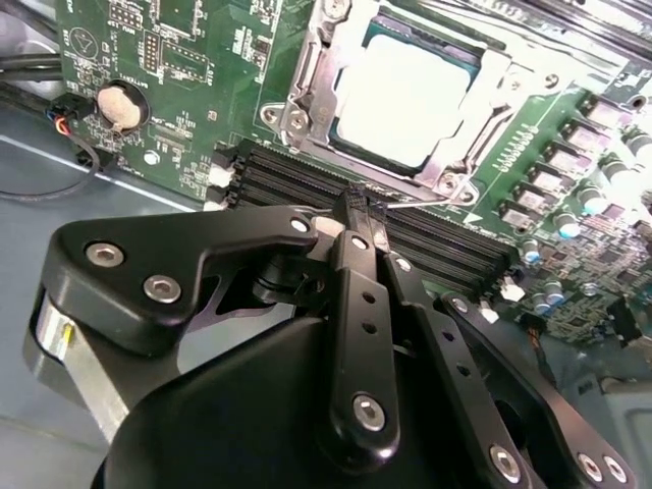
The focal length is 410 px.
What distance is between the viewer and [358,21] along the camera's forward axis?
13.9cm

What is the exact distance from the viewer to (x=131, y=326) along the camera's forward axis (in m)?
0.066

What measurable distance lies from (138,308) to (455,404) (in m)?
0.058

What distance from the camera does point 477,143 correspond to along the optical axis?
0.522 ft

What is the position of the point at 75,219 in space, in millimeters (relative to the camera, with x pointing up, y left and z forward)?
(11, 114, 184)

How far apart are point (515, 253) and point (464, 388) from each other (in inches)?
5.26

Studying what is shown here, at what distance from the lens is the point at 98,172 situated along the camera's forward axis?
0.206 metres

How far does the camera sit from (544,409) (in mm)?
88

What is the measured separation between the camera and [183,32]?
6.26 inches

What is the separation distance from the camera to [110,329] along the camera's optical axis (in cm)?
6.7

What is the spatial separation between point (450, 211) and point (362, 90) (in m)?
0.072

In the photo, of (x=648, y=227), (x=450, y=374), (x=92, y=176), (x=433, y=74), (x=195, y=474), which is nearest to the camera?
(x=195, y=474)

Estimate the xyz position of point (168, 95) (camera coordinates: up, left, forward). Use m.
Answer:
(0.065, 0.069, 0.178)

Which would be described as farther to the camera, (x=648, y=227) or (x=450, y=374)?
(x=648, y=227)

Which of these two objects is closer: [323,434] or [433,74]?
[323,434]

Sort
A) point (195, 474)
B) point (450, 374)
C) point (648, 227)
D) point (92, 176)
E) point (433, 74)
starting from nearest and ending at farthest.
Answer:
1. point (195, 474)
2. point (450, 374)
3. point (433, 74)
4. point (648, 227)
5. point (92, 176)

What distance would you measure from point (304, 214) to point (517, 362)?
0.234 feet

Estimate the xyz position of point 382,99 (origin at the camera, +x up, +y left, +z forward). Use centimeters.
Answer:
(5.4, -2.2, 15.3)

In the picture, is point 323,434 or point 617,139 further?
point 617,139

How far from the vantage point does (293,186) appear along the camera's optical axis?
193mm

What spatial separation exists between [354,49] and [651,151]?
0.376 feet

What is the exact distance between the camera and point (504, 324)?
227 millimetres

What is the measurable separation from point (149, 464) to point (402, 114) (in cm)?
14.1
